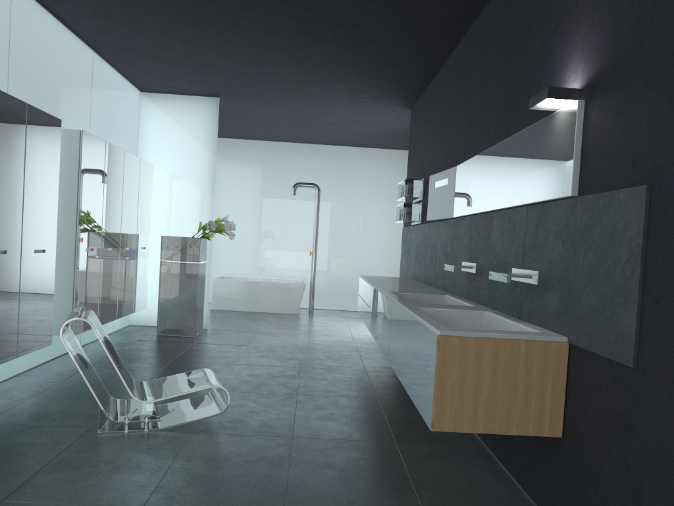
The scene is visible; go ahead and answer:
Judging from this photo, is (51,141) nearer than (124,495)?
No

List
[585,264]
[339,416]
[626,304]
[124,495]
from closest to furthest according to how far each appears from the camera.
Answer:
[626,304]
[585,264]
[124,495]
[339,416]

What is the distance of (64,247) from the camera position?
20.5 ft

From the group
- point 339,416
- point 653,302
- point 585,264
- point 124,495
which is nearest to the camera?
point 653,302

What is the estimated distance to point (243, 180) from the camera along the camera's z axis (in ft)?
43.6

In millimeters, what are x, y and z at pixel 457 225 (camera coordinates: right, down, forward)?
(1214, -403, 5866)

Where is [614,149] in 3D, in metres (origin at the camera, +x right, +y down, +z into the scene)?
(1.36, -0.57, 2.87)

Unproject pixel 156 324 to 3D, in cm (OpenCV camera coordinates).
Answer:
(-270, 88, 875)

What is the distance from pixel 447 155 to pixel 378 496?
4.18m

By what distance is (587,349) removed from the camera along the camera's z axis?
117 inches

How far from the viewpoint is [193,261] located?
8725mm

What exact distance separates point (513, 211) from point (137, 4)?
14.0ft

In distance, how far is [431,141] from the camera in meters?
7.63

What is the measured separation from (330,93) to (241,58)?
1812 millimetres

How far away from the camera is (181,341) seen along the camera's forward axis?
27.4ft

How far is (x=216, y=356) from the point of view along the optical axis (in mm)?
7447

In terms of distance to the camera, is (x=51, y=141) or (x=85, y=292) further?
(x=85, y=292)

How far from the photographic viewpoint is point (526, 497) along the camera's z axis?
12.1ft

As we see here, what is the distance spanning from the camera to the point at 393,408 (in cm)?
555

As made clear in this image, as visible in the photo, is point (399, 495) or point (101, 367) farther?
point (101, 367)

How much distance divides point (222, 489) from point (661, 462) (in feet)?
7.82

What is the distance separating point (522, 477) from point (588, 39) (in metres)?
2.70

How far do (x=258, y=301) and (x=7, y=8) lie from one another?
7.67 meters
